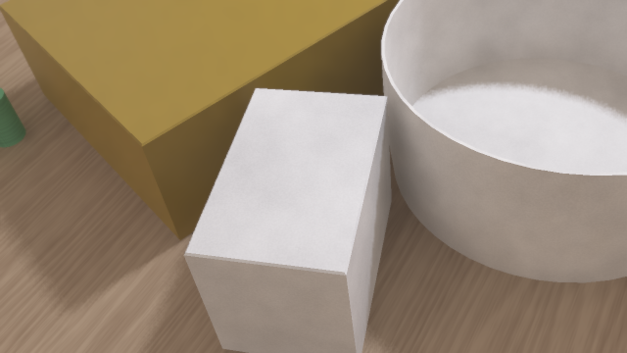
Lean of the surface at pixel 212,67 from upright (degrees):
90
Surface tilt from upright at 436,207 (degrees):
4
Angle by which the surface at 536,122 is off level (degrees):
0
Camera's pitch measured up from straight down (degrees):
44
